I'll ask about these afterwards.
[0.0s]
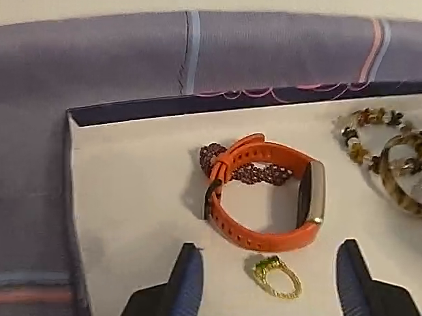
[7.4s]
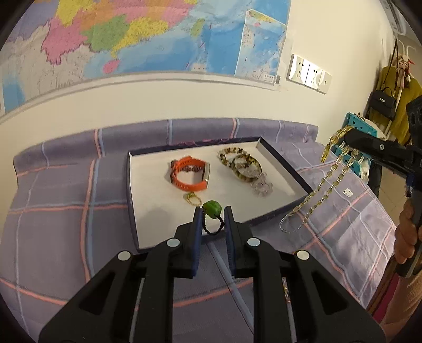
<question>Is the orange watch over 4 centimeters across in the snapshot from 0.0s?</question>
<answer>Yep</answer>
